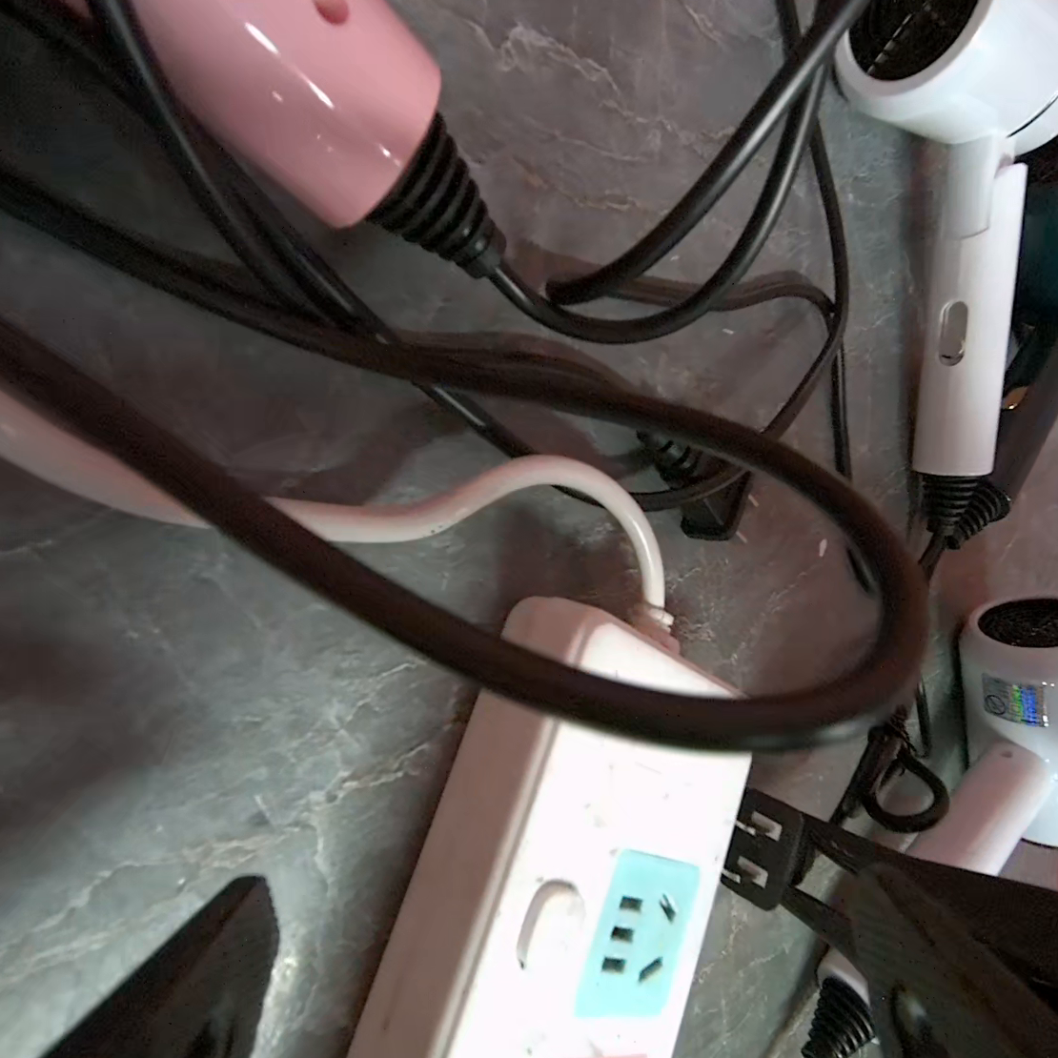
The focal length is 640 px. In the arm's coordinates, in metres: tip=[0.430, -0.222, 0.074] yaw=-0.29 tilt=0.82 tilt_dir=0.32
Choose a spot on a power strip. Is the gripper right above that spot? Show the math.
Power strip: at (528, 994)
Where the gripper would land: (379, 779)
Gap right in the picture: about 0.018 m
Gap up in the picture: about -0.039 m
Picture right, in the arm's axes = (cos(yaw), sin(yaw)) = (cos(-0.29), sin(-0.29)) = (0.958, -0.286)
Picture up, in the arm's axes = (-sin(yaw), cos(yaw)) = (0.286, 0.958)
Move = gap right * picture right + gap up * picture up = 0.018 * (0.958, -0.286) + (-0.039) * (0.286, 0.958) = (0.006, -0.043) m
Target = tip + move = (0.430, -0.222) + (0.006, -0.043) = (0.436, -0.265) m
Length of the move = sqrt(0.006^2 + (-0.043)^2) = 0.043 m
Lined up (within 0.02 m)? 0.043 >= 0.02, so no
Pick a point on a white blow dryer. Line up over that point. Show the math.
White blow dryer: at (973, 57)
Where the gripper would land: (379, 779)
Gap right in the picture: about 0.187 m
Gap up in the picture: about 0.197 m
Picture right, in the arm's axes = (cos(yaw), sin(yaw)) = (cos(-0.29), sin(-0.29)) = (0.958, -0.286)
Picture up, in the arm's axes = (-sin(yaw), cos(yaw)) = (0.286, 0.958)
Move = gap right * picture right + gap up * picture up = 0.187 * (0.958, -0.286) + 0.197 * (0.286, 0.958) = (0.235, 0.135) m
Target = tip + move = (0.430, -0.222) + (0.235, 0.135) = (0.665, -0.087) m
Length of the move = sqrt(0.235^2 + 0.135^2) = 0.271 m
Lined up before moving (within 0.02 m)? 0.271 >= 0.02, so no
